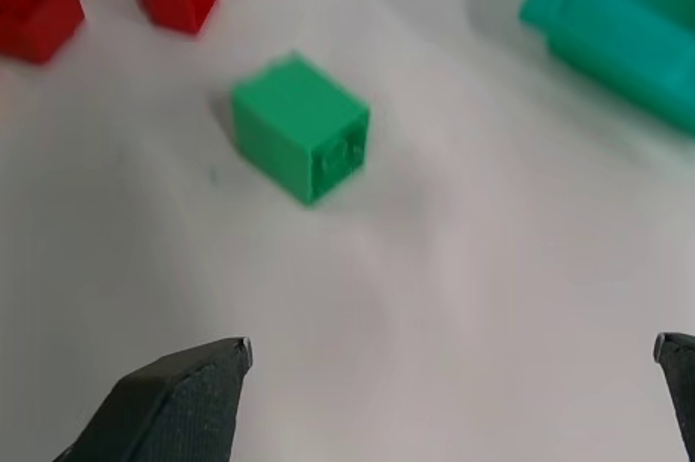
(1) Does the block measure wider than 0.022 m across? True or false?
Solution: True.
